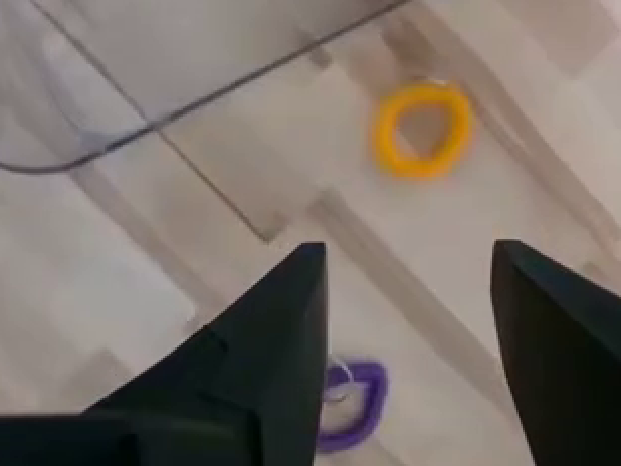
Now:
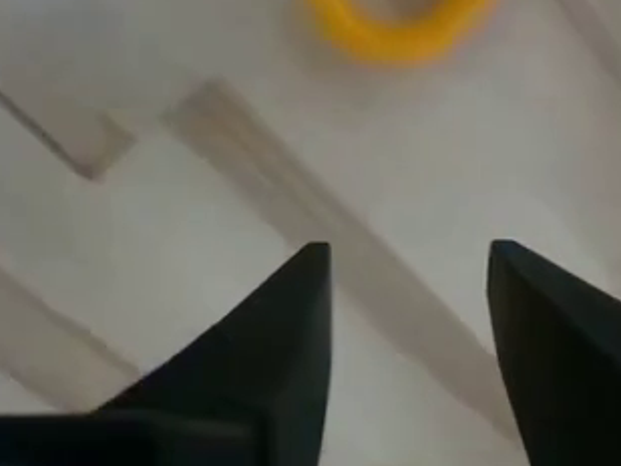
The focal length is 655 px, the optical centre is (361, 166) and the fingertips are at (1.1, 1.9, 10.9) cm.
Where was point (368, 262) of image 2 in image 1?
[414, 295]
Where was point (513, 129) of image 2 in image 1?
[486, 213]
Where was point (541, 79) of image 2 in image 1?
[499, 185]
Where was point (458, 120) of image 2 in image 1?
[455, 208]
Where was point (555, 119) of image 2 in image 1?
[510, 207]
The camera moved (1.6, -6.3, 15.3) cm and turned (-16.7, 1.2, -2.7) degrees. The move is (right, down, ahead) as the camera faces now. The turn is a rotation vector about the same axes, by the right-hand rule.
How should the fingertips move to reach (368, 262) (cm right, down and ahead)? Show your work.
In image 1: (414, 295)
Lens distortion: small
Corrected for the turn = (414, 295) rotated by (16.7, -1.2, 2.7) degrees = (398, 104)
Disparity in y = 104 - 262 = -158 px
Pixels from centre = 104 - 166 = -62 px
Depth = (focal length * move down - pixels from centre * move ahead) / disparity = (655 * (-6.3) - (-62) * 15.3) / (-158) = (-4126.5 - (-948.6)) / (-158) = -3177.9 / (-158) = 20.1 cm
Right of the camera = (x - centre x) * depth / focal length = (368 - 361) * 20.1 / 655 = 0.2 cm
Down from the camera = (y - centre y) * depth / focal length = (262 - 166) * 20.1 / 655 = 2.9 cm
From the fingertips = (right, down, depth) - fingertips = (0.2, 2.9, 20.1) - (1.1, 1.9, 10.9) = (-0.9, 1.0, 9.2) cm
Between the fingers? no
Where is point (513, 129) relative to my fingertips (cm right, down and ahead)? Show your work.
In image 1: (486, 213)
Lens distortion: small
Corrected for the turn = (486, 213) rotated by (16.7, -1.2, 2.7) degrees = (476, 26)
Disparity in y = 26 - 129 = -103 px
Pixels from centre = 26 - 166 = -140 px
Depth = (focal length * move down - pixels from centre * move ahead) / disparity = (655 * (-6.3) - (-140) * 15.3) / (-103) = (-4126.5 - (-2142)) / (-103) = -1984.5 / (-103) = 19.3 cm
Right of the camera = (x - centre x) * depth / focal length = (513 - 361) * 19.3 / 655 = 4.5 cm
Down from the camera = (y - centre y) * depth / focal length = (129 - 166) * 19.3 / 655 = -1.1 cm
From the fingertips = (right, down, depth) - fingertips = (4.5, -1.1, 19.3) - (1.1, 1.9, 10.9) = (3.4, -3.0, 8.4) cm
Between the fingers? no
